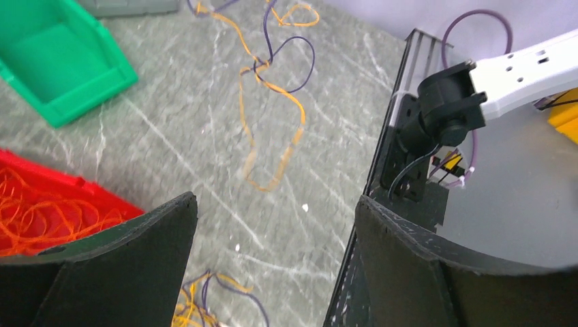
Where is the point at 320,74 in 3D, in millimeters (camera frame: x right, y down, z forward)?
(57, -160, 517)

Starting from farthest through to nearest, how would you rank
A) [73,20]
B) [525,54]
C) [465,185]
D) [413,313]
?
[465,185] > [73,20] > [525,54] > [413,313]

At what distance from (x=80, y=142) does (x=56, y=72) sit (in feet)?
0.389

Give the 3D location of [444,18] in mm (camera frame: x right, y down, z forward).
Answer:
(314, -296, 587)

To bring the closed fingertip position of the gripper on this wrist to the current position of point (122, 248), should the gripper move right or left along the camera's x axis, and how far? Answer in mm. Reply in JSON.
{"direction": "left", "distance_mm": 40}

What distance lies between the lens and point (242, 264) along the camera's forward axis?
36.2 centimetres

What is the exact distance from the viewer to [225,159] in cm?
41.4

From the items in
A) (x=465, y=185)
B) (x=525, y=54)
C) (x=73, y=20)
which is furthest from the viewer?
(x=465, y=185)

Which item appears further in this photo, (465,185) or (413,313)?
(465,185)

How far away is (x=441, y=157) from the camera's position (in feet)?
1.570

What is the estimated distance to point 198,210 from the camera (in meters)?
0.378

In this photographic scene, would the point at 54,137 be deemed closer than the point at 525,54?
No

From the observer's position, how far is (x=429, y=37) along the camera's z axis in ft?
2.058

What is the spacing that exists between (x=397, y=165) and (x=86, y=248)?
17.54 inches

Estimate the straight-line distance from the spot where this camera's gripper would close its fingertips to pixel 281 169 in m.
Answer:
0.278

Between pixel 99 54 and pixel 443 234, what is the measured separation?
0.566 metres

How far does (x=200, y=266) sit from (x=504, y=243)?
0.454 meters

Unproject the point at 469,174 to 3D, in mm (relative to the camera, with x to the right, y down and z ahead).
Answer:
(303, 14, 487)

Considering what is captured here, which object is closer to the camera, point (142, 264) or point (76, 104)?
point (142, 264)

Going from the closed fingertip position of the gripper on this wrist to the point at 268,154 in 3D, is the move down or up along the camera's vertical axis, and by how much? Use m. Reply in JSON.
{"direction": "up", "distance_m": 0.033}

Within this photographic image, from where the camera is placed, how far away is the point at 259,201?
0.400 meters

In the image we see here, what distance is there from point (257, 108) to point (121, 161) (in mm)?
205

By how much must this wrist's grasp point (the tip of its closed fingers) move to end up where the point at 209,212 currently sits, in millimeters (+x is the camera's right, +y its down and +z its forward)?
(-95, 44, 230)

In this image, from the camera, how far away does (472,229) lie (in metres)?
0.452

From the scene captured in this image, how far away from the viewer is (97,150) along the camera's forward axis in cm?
38.0

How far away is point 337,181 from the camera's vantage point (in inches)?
17.27

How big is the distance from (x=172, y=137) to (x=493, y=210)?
515 mm
